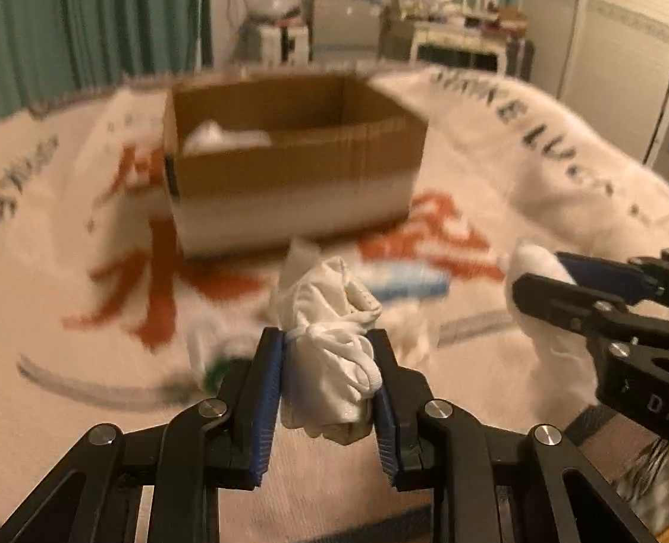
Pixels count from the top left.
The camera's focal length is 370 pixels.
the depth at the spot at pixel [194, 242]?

26.6cm

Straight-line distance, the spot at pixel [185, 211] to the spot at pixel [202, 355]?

10.5cm

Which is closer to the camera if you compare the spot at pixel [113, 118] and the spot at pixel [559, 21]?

the spot at pixel [113, 118]

